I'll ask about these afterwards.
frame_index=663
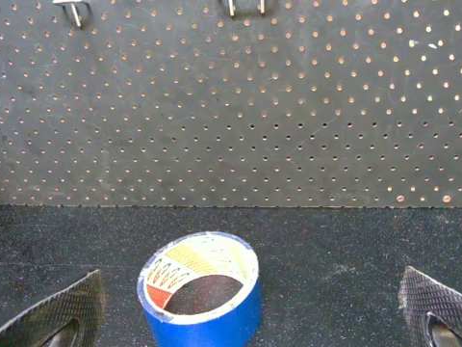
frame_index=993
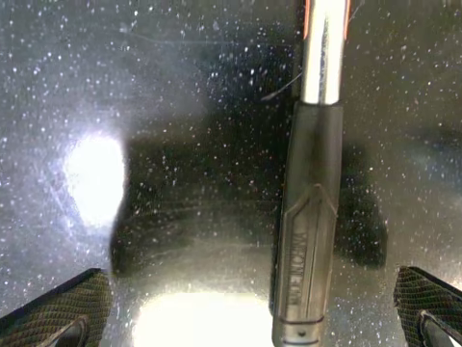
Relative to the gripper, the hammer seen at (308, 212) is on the right.
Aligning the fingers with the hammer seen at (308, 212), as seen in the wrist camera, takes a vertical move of 2.3 centimetres up.
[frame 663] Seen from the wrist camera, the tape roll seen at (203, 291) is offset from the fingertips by 4.8 centimetres to the left.
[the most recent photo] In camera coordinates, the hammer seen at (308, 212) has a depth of 8.9 centimetres.
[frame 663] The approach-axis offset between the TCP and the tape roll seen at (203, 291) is 12.9 centimetres.
